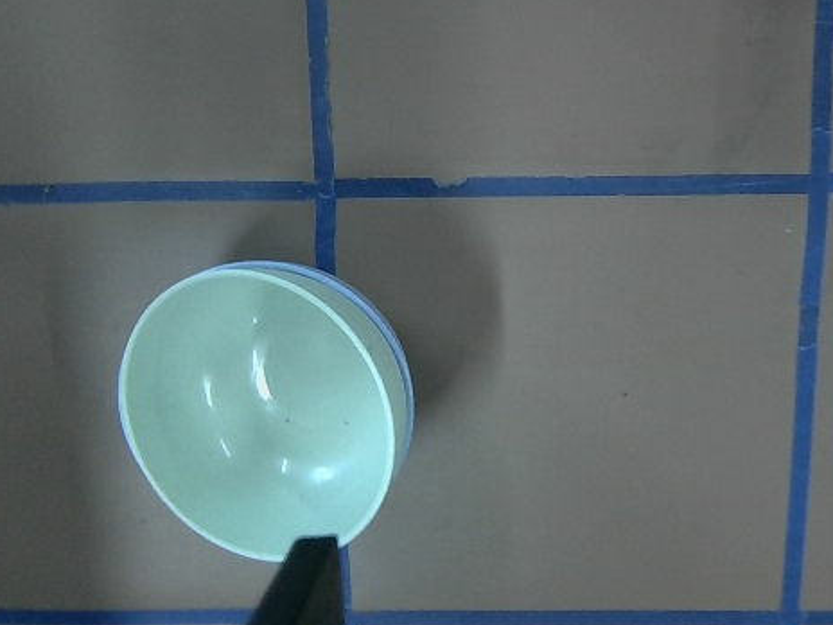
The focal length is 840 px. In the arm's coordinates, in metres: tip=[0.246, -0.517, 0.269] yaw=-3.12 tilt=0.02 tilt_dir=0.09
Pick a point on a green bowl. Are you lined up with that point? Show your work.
Green bowl: pixel (266, 385)
Going straight down, the gripper lands at: (562, 303)
Error right in the image ~ -0.155 m
Error up in the image ~ -0.041 m
Image right, in the arm's axes = (cos(yaw), sin(yaw)) = (cos(-3.12), sin(-3.12)) = (-1.000, -0.022)
Image up, in the arm's axes = (-sin(yaw), cos(yaw)) = (0.022, -1.000)
Move = error right * image right + error up * image up = -0.155 * (-1.000, -0.022) + (-0.041) * (0.022, -1.000) = (0.154, 0.044) m
Goal = tip + move = (0.246, -0.517) + (0.154, 0.044) = (0.400, -0.473) m
Distance to move = sqrt(0.154**2 + 0.044**2) = 0.160 m
Lined up (within 0.02 m)? 0.160 >= 0.02, so no
